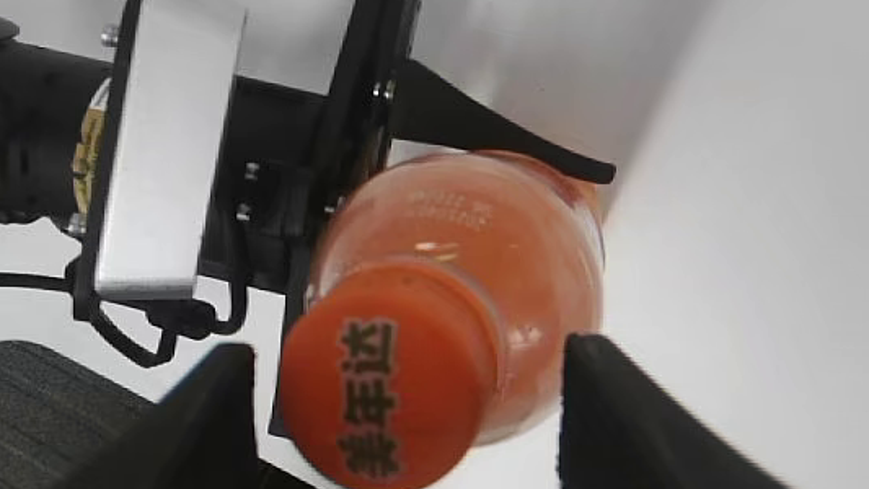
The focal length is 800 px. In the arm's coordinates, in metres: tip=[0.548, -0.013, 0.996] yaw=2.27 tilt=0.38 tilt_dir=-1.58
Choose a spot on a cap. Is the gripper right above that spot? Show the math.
Cap: pixel (390, 361)
Where the gripper would land: (410, 399)
Offset right in the image ~ 0.002 m
Offset up in the image ~ 0.012 m
Image right, in the arm's axes = (cos(yaw), sin(yaw)) = (cos(2.27), sin(2.27)) = (-0.644, 0.765)
Image up, in the arm's axes = (-sin(yaw), cos(yaw)) = (-0.765, -0.644)
Move = offset right * image right + offset up * image up = 0.002 * (-0.644, 0.765) + 0.012 * (-0.765, -0.644) = (-0.010, -0.006) m
Goal = tip + move = (0.548, -0.013) + (-0.010, -0.006) = (0.538, -0.019) m
Length of the move = sqrt((-0.010)**2 + (-0.006)**2) = 0.012 m
Lined up (within 0.02 m)? 0.012 < 0.02, so yes
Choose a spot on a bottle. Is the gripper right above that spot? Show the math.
Bottle: pixel (455, 274)
Where the gripper would land: (410, 399)
Offset right in the image ~ 0.007 m
Offset up in the image ~ 0.020 m
Image right, in the arm's axes = (cos(yaw), sin(yaw)) = (cos(2.27), sin(2.27)) = (-0.644, 0.765)
Image up, in the arm's axes = (-sin(yaw), cos(yaw)) = (-0.765, -0.644)
Move = offset right * image right + offset up * image up = 0.007 * (-0.644, 0.765) + 0.020 * (-0.765, -0.644) = (-0.020, -0.008) m
Goal = tip + move = (0.548, -0.013) + (-0.020, -0.008) = (0.528, -0.021) m
Length of the move = sqrt((-0.020)**2 + (-0.008)**2) = 0.022 m
Lined up (within 0.02 m)? 0.022 >= 0.02, so no
